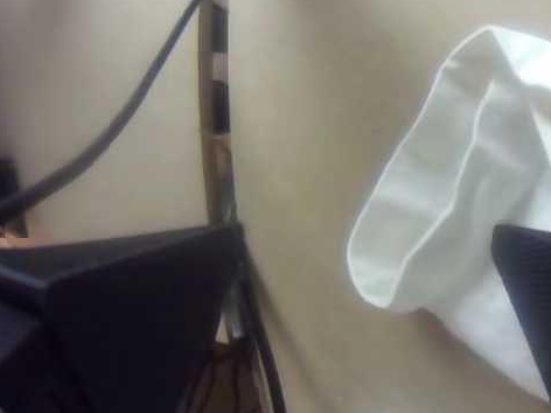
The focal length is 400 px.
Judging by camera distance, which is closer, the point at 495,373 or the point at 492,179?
the point at 492,179

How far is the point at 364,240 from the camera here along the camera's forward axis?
0.14 metres

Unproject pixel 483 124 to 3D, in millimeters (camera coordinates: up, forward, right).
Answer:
(24, 106, 62)

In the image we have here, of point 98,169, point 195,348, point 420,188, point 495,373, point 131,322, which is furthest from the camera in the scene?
point 98,169

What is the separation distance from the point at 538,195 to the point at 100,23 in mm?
255

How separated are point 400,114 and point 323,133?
0.109 feet

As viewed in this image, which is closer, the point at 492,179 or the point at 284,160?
the point at 492,179

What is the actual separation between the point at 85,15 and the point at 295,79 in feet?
0.57

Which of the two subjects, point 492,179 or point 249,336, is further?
point 249,336

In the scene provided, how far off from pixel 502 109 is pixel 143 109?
0.18 meters

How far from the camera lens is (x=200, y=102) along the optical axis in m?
0.19

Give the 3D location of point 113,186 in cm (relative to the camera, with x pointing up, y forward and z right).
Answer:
(0.9, 24.1, -10.4)

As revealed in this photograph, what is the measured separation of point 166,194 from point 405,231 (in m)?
0.14

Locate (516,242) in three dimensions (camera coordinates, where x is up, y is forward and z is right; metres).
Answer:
(-0.011, 0.087, 0.058)

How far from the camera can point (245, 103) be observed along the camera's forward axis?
17.7 centimetres

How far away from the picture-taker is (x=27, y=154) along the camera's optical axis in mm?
307

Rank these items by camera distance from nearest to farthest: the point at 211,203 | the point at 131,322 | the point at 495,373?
the point at 131,322
the point at 495,373
the point at 211,203

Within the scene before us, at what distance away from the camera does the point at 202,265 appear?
3.73 inches

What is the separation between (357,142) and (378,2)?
0.06 meters

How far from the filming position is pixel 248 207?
190mm

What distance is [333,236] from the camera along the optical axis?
171 mm

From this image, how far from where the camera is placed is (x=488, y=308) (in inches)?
5.14

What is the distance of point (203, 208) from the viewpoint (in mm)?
204
